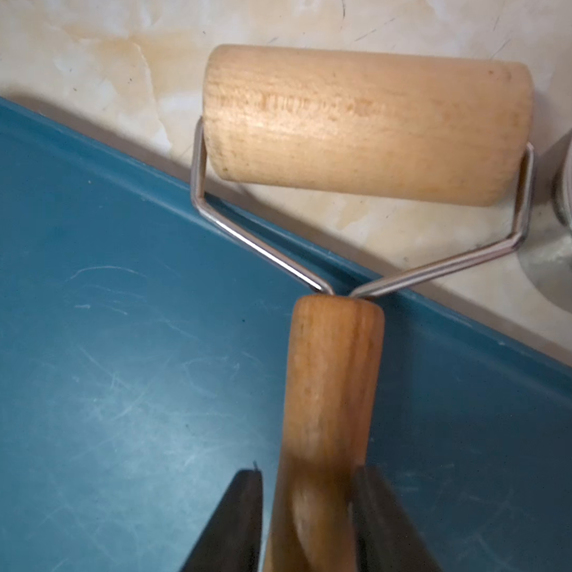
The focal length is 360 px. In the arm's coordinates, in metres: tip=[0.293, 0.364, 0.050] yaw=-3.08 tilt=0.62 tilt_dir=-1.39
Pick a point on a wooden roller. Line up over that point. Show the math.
Wooden roller: at (366, 124)
Going straight down, the gripper lands at: (305, 495)
Gap right in the picture ≈ 0.018 m
Gap up in the picture ≈ 0.098 m
Picture right, in the arm's axes = (cos(yaw), sin(yaw)) = (cos(-3.08), sin(-3.08)) = (-0.998, -0.062)
Picture up, in the arm's axes = (-sin(yaw), cos(yaw)) = (0.062, -0.998)
Move = gap right × picture right + gap up × picture up = 0.018 × (-0.998, -0.062) + 0.098 × (0.062, -0.998) = (-0.012, -0.099) m
New position = tip + move = (0.293, 0.364) + (-0.012, -0.099) = (0.281, 0.265) m
Distance to move = √((-0.012)² + (-0.099)²) = 0.100 m
Lined up to begin with (within 0.02 m)? 0.100 ≥ 0.02, so no
